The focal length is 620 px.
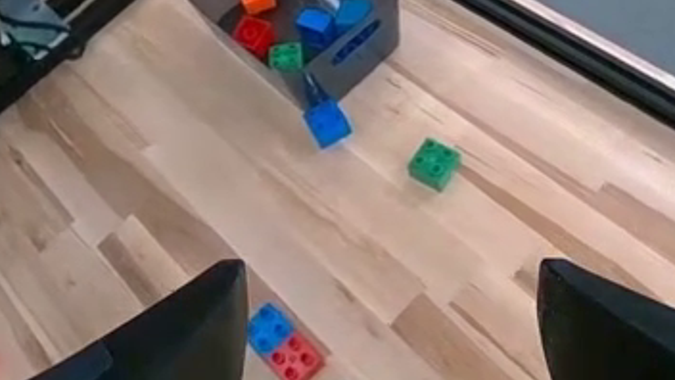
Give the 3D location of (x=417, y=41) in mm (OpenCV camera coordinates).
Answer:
(76, -143, 596)

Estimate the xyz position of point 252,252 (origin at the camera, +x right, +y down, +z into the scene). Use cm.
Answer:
(-7.3, 5.3, 53.8)

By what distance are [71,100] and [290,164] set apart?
26.6 centimetres

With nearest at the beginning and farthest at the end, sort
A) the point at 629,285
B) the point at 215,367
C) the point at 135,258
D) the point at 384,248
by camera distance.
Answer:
the point at 215,367 < the point at 629,285 < the point at 384,248 < the point at 135,258

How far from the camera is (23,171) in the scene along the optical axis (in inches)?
24.81

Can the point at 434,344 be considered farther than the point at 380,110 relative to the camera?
No

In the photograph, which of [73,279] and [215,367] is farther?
[73,279]

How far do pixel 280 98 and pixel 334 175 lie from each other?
103 mm

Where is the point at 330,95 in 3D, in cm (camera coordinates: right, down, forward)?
(-0.6, -8.7, 57.0)

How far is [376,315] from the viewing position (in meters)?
0.492

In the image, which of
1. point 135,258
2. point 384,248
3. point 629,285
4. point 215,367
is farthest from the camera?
point 135,258

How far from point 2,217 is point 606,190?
556 millimetres

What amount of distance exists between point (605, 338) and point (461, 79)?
0.506m

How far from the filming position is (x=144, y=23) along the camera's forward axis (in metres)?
0.686

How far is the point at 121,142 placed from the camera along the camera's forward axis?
620 mm

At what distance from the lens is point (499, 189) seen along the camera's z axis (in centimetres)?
51.5

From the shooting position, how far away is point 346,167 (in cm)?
55.4

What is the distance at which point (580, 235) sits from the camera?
0.485 meters

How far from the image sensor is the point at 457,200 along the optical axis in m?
0.518

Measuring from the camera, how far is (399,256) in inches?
20.00

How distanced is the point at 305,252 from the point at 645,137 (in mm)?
295

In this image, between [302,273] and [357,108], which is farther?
[357,108]

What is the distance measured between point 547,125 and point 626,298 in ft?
1.538
